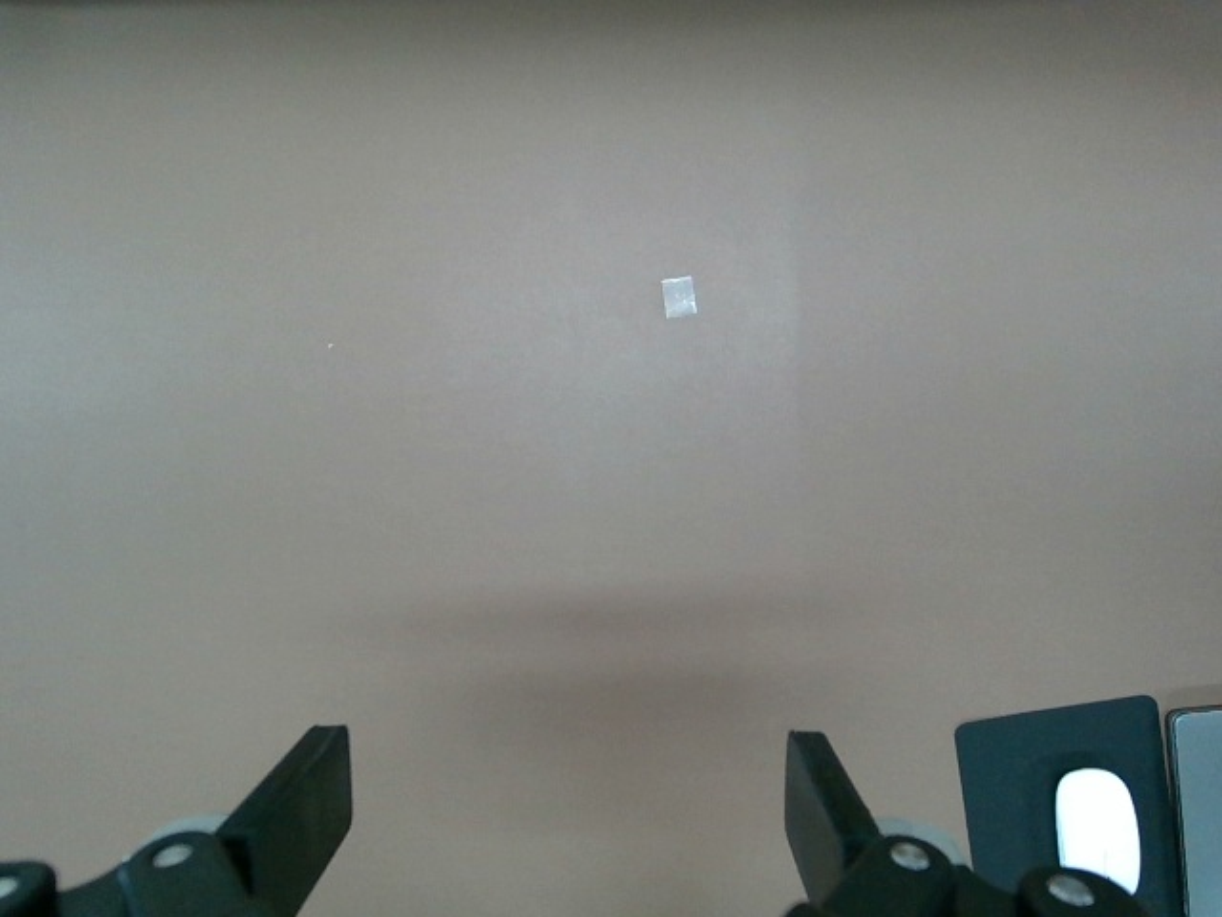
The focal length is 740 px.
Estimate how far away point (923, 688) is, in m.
0.590
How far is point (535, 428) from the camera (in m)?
0.588
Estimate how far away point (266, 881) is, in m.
0.116
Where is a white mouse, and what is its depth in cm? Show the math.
Position in the image: (1096, 816)
Edges: (1056, 831), (1137, 831)
Apparent size = 1137 − 1056 = 81 px
True size ≈ 6.0 cm
Distance from the camera = focal length × true size / apparent size = 740 × 6.0 / 81 = 54.8 cm
